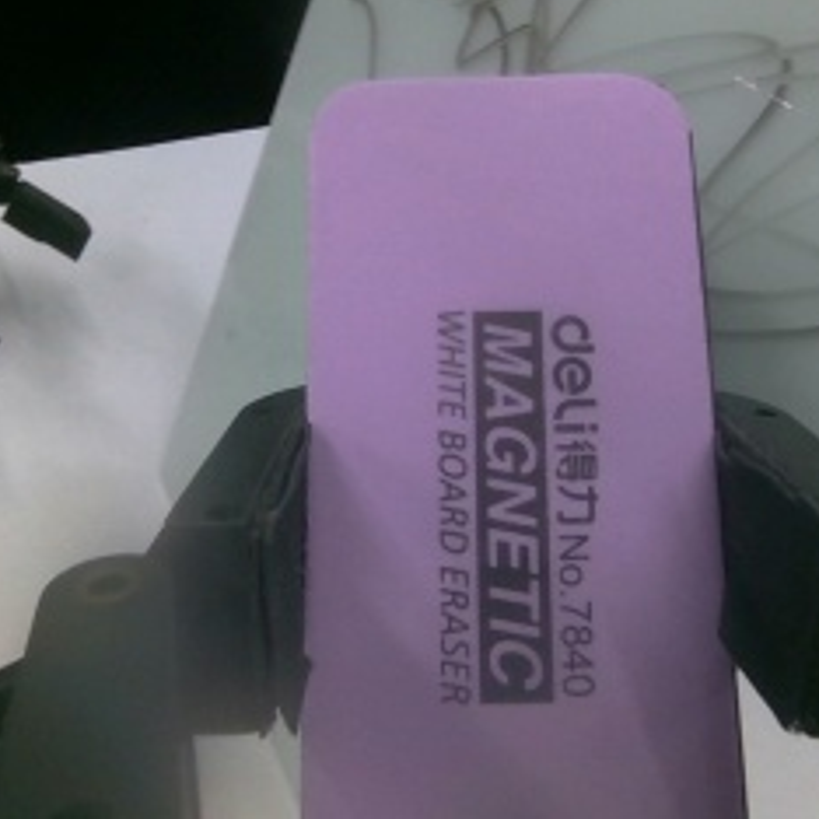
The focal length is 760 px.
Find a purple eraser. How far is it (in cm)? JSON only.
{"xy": [523, 687], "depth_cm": 8.6}
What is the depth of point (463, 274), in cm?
9.1
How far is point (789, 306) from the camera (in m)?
0.136
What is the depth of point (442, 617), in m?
0.087
